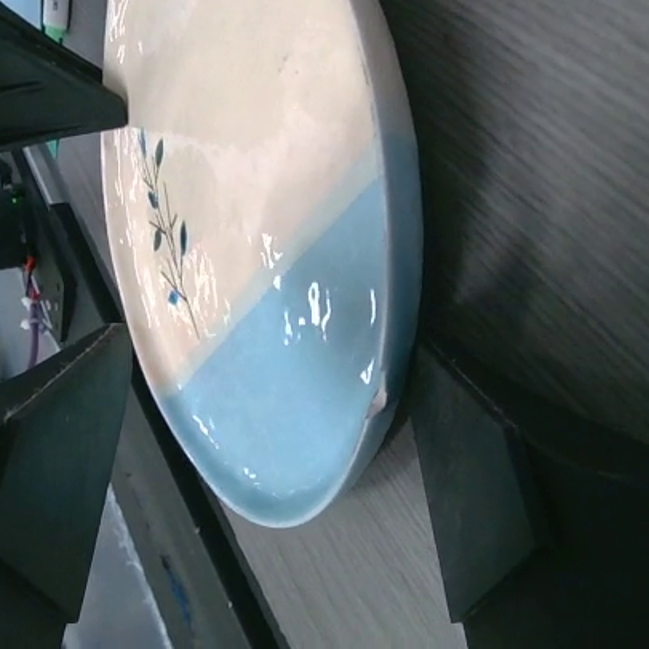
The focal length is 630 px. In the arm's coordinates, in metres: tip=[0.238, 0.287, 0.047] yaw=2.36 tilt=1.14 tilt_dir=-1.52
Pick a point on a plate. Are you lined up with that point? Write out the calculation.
Plate: at (264, 218)
Going straight down, the gripper lands at: (340, 325)
Error right in the picture ≈ -0.037 m
Error up in the picture ≈ 0.023 m
Picture right, in the arm's axes = (cos(yaw), sin(yaw)) = (cos(2.36), sin(2.36)) = (-0.710, 0.704)
Picture up, in the arm's axes = (-sin(yaw), cos(yaw)) = (-0.704, -0.710)
Move = error right × picture right + error up × picture up = -0.037 × (-0.710, 0.704) + 0.023 × (-0.704, -0.710) = (0.010, -0.042) m
Target = tip + move = (0.238, 0.287) + (0.010, -0.042) = (0.248, 0.245) m
Length of the move = √(0.010² + (-0.042)²) = 0.043 m
Lined up (within 0.02 m)? 0.043 ≥ 0.02, so no
